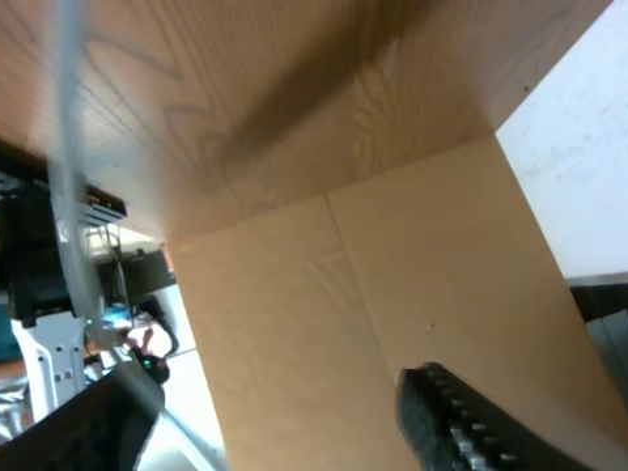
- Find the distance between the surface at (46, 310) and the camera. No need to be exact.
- Roughly 42 cm.
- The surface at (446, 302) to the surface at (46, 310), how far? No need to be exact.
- Roughly 78 cm in a straight line.
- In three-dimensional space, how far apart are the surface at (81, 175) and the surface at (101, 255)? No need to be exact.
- Straight line: 307 cm.
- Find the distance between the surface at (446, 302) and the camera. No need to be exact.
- Roughly 95 cm from the viewpoint.
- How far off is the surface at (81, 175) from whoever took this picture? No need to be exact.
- Somewhere near 53 cm.
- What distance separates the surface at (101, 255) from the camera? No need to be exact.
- Close to 325 cm.
